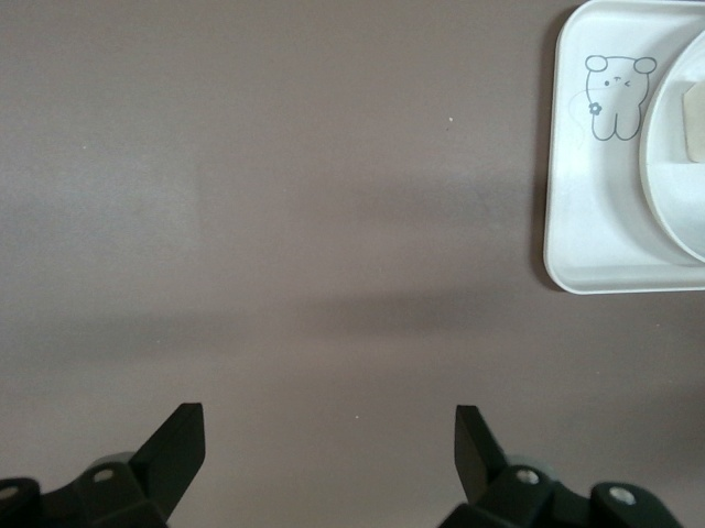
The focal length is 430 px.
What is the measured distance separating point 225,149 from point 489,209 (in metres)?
0.20

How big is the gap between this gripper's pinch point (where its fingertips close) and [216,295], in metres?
0.18

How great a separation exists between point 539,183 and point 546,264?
6.5 cm

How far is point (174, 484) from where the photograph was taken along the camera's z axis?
128 millimetres

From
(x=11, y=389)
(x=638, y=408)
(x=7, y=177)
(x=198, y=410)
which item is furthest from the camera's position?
(x=638, y=408)

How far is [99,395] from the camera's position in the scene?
31.7 centimetres

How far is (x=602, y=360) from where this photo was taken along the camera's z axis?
0.37 m

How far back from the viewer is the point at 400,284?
0.33 m

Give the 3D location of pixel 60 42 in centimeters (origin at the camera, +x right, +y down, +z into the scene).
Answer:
(-19.3, -14.8, 27.7)

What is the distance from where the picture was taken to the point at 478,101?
0.32 m

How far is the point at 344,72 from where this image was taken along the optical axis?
0.994ft

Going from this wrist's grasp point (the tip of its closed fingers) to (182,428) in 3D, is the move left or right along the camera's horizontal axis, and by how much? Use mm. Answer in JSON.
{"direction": "left", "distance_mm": 44}

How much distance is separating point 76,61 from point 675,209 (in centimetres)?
46.6

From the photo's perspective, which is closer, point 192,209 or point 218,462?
point 192,209

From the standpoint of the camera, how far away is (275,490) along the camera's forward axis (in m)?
0.35

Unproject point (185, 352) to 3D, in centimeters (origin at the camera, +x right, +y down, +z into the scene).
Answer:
(-12.8, 6.3, 32.0)

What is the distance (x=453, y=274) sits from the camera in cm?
33.8

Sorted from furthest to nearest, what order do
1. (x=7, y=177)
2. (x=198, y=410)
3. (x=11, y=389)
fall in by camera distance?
(x=11, y=389) > (x=7, y=177) > (x=198, y=410)

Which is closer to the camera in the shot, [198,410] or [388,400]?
[198,410]

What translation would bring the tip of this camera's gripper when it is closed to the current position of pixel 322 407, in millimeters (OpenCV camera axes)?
(-17, 49, 178)

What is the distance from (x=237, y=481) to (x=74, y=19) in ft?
1.16

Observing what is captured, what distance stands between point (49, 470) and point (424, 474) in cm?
29.6

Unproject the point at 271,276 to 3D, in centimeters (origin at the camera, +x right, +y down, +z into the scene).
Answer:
(-6.3, 0.6, 32.0)

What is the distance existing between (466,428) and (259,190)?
0.23m

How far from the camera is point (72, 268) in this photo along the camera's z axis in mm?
300

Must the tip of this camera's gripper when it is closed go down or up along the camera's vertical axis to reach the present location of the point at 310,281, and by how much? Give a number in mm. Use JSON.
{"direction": "up", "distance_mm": 53}

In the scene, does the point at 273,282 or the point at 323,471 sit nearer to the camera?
the point at 273,282
